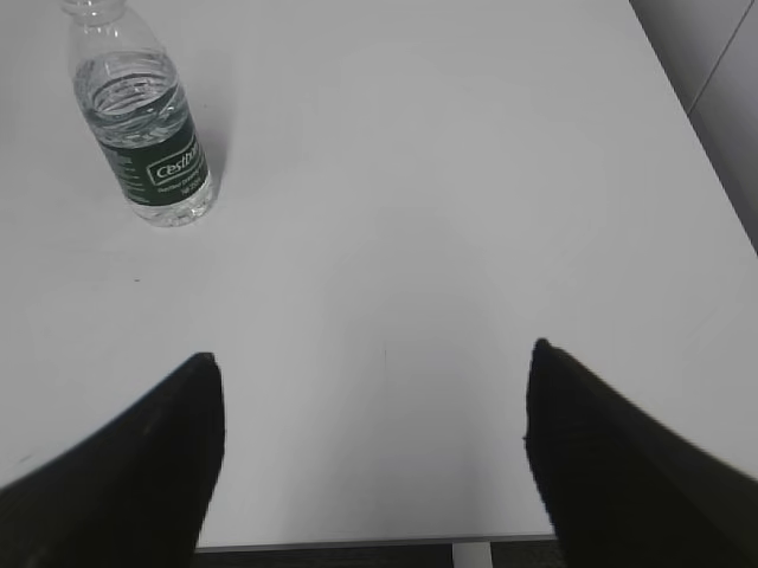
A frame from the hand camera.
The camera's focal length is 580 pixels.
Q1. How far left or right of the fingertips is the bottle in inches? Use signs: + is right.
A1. -5.3

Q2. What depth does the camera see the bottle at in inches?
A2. 12.8

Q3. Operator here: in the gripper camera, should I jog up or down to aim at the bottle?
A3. up

